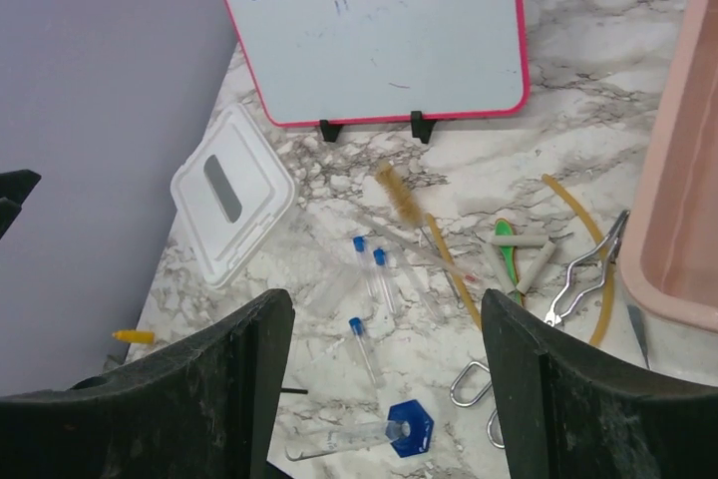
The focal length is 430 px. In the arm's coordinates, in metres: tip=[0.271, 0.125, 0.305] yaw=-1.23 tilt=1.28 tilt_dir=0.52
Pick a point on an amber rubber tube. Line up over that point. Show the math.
Amber rubber tube: at (601, 326)
Spot straight below the gripper: (565, 362)
Gap right in the picture ≈ 0.033 m
Gap up in the picture ≈ 0.028 m
Picture right, in the arm's axes = (cos(yaw), sin(yaw)) = (cos(-1.23), sin(-1.23)) = (0.334, -0.942)
Picture up, in the arm's axes = (-sin(yaw), cos(yaw)) = (0.942, 0.334)
Move = gap right · picture right + gap up · picture up = 0.033 · (0.334, -0.942) + 0.028 · (0.942, 0.334) = (0.037, -0.022) m
Goal = tip + move = (0.271, 0.125) + (0.037, -0.022) = (0.308, 0.103) m
Distance to move = √(0.037² + (-0.022)²) = 0.043 m
Lined up to begin with (within 0.02 m)? 0.043 ≥ 0.02, so no
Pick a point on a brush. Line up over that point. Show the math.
Brush: at (387, 177)
Spot straight below the gripper: (565, 362)
Gap right in the picture ≈ -0.175 m
Gap up in the picture ≈ 0.225 m
Picture right, in the arm's axes = (cos(yaw), sin(yaw)) = (cos(-1.23), sin(-1.23)) = (0.334, -0.942)
Picture up, in the arm's axes = (-sin(yaw), cos(yaw)) = (0.942, 0.334)
Move = gap right · picture right + gap up · picture up = -0.175 · (0.334, -0.942) + 0.225 · (0.942, 0.334) = (0.153, 0.240) m
Goal = tip + move = (0.271, 0.125) + (0.153, 0.240) = (0.424, 0.365) m
Distance to move = √(0.153² + 0.240²) = 0.285 m
Lined up to begin with (within 0.02 m)? 0.285 ≥ 0.02, so no
